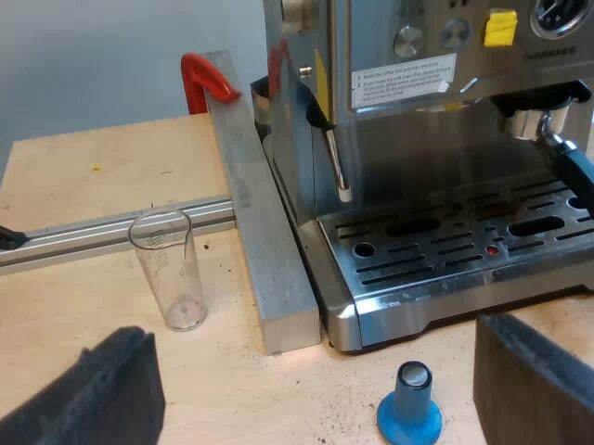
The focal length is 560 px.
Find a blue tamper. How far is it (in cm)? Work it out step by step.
Position in the image: (410, 408)
Opposite edges: (380, 402), (436, 402)
Size in the image = 436 - 380 = 56 px
Real size ≈ 4.4 cm
Depth = focal length * real size / size in the image = 560 * 4.4 / 56 = 44.0 cm
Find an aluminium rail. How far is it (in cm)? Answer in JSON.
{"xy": [102, 234], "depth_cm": 59.8}
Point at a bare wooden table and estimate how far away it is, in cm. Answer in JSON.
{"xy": [83, 167], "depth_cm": 73.6}
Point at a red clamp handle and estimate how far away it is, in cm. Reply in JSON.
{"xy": [206, 76], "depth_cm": 75.8}
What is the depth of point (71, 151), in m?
0.764
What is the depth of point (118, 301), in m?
0.561
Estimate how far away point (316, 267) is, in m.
0.512
